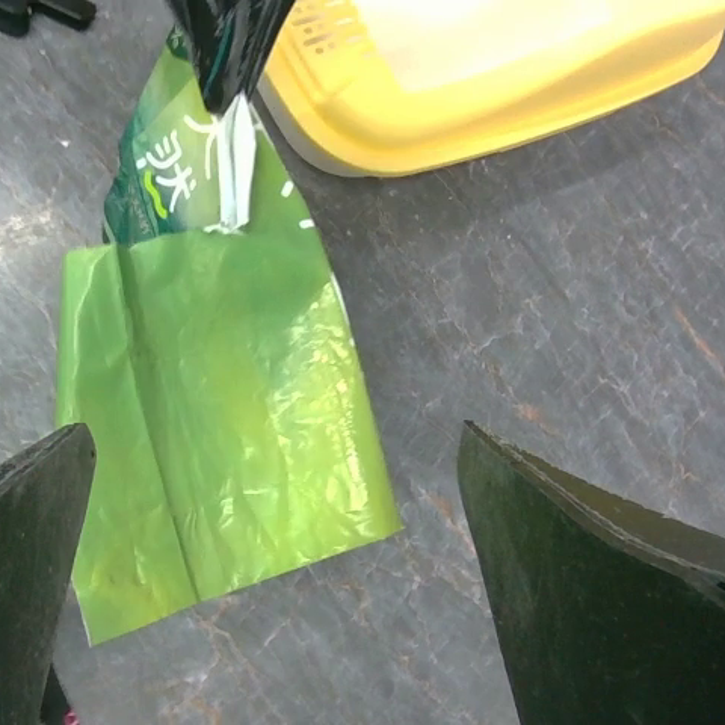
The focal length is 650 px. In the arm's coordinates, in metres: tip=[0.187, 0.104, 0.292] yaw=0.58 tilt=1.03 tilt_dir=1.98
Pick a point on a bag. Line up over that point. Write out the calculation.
Bag: at (212, 384)
Going straight down, the gripper lands at: (212, 442)
Error right in the image ≈ 0.000 m
Error up in the image ≈ 0.019 m
Image right, in the arm's axes = (cos(yaw), sin(yaw)) = (cos(0.58), sin(0.58)) = (0.836, 0.548)
Image up, in the arm's axes = (-sin(yaw), cos(yaw)) = (-0.548, 0.836)
Move = error right * image right + error up * image up = 0.000 * (0.836, 0.548) + 0.019 * (-0.548, 0.836) = (-0.010, 0.016) m
Target = tip + move = (0.187, 0.104) + (-0.010, 0.016) = (0.177, 0.120) m
Distance to move = sqrt((-0.010)^2 + 0.016^2) = 0.019 m
Lined up before moving (within 0.02 m)? 0.019 < 0.02, so yes
